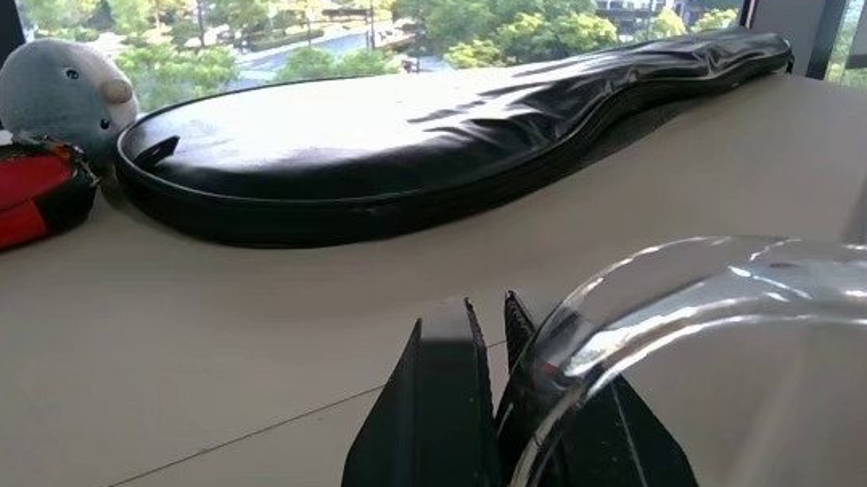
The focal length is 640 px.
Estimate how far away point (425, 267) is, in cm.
25.7
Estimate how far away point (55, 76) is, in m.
0.32
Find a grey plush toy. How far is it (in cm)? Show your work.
Pixel: (61, 92)
Edge pixels: (49, 137), (88, 47)
Size in the image = sqrt((88 - 49)**2 + (137 - 47)**2) = 98 px
Real size ~ 5.2 cm
Distance from the camera = focal length * real size / size in the image = 640 * 5.2 / 98 = 34.0 cm
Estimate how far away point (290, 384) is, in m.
0.19
